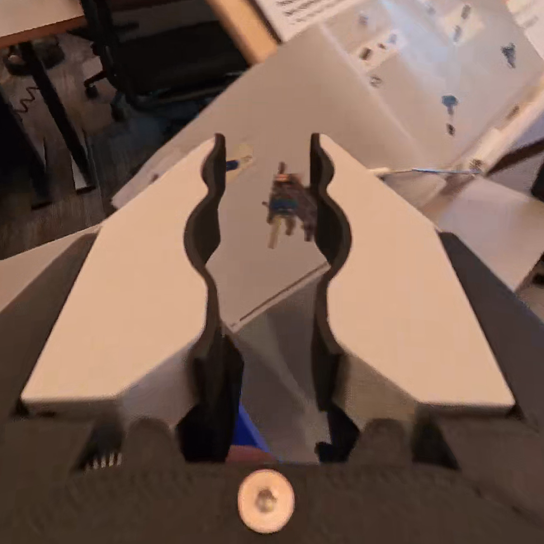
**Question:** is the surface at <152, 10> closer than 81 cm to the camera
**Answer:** no

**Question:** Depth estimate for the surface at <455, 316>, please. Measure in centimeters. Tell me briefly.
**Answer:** The camera is separated from the surface at <455, 316> by 7.8 cm.

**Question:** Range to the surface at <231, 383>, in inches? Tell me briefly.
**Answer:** Measured from the camera, the surface at <231, 383> is 14.4 in away.

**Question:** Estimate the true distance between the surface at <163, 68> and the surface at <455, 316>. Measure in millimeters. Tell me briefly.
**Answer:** The real-world distance between the surface at <163, 68> and the surface at <455, 316> is approximately 1401 mm.

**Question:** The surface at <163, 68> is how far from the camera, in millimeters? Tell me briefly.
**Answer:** From the viewpoint of this photo, the surface at <163, 68> is 1274 mm away.

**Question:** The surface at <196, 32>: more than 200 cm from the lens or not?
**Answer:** no

